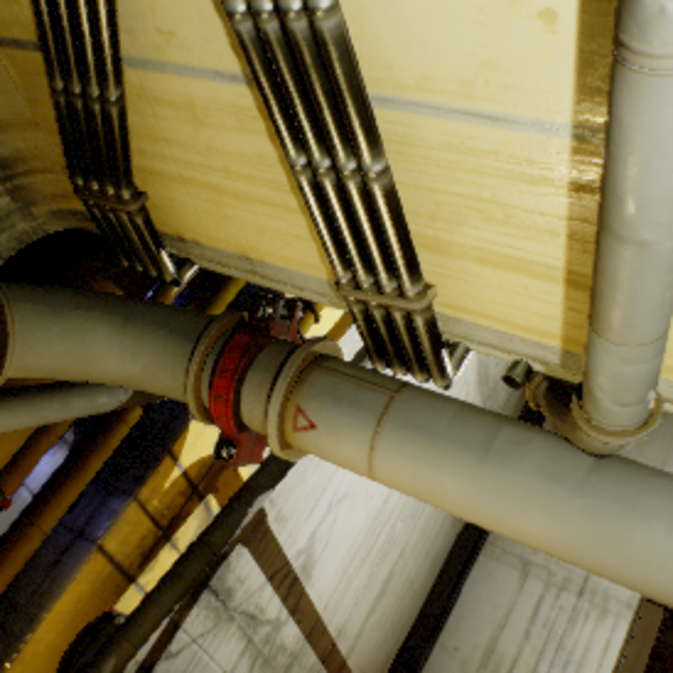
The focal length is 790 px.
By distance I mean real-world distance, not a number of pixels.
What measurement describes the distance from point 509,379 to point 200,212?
1.66 meters

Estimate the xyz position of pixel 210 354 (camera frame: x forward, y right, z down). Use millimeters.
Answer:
(3997, -656, 98)

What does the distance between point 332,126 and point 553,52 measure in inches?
30.0

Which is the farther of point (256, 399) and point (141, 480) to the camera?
point (141, 480)

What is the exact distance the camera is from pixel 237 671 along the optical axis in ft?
28.5

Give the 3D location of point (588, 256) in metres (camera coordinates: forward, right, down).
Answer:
(2.75, 0.85, -0.27)

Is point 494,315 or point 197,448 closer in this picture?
point 494,315

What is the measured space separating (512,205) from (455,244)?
347 mm

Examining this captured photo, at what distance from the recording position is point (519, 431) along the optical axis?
340 centimetres

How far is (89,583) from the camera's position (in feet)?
19.7

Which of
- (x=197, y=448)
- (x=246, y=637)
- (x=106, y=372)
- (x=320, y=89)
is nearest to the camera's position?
(x=320, y=89)

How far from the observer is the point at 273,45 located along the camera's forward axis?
99.6 inches

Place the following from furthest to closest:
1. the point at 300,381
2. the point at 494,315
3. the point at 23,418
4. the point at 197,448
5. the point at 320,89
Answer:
1. the point at 197,448
2. the point at 23,418
3. the point at 300,381
4. the point at 494,315
5. the point at 320,89

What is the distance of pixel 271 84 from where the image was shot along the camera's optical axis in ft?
8.84

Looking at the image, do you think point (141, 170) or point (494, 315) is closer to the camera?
point (494, 315)

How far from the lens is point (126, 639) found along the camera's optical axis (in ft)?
19.5

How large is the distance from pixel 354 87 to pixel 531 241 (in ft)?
2.75

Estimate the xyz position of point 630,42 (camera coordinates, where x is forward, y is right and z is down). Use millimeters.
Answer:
(1826, 655, -658)

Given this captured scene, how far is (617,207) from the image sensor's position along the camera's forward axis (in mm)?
2176

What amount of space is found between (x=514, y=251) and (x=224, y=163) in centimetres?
131

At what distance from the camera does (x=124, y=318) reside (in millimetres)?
4096

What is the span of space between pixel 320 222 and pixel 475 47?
98cm

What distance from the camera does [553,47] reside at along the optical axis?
2.23 m
